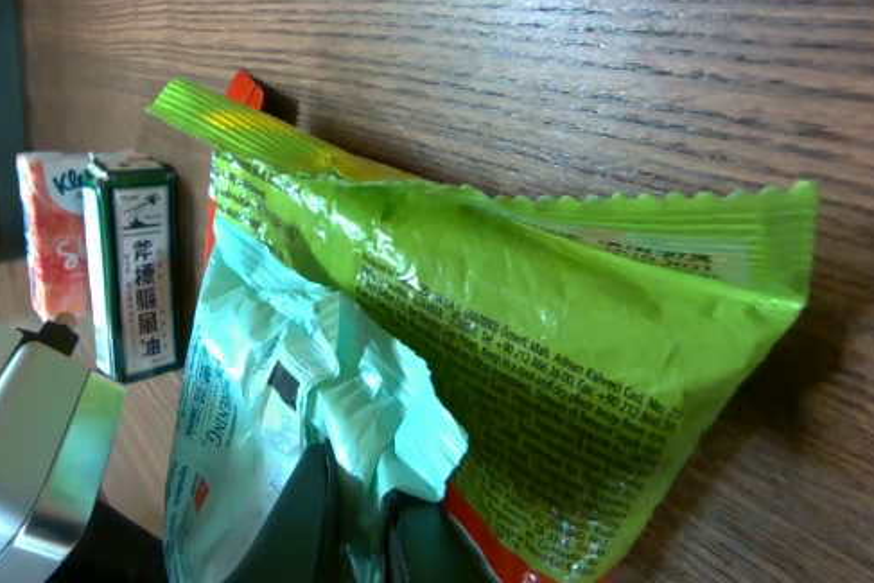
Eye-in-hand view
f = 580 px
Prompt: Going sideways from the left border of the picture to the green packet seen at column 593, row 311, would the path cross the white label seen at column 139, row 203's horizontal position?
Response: Yes.

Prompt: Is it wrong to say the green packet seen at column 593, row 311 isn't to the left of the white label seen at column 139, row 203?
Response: No.

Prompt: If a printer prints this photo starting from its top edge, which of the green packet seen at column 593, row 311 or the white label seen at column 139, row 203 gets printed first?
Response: The white label.

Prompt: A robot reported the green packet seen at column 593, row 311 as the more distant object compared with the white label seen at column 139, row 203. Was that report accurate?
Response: No.

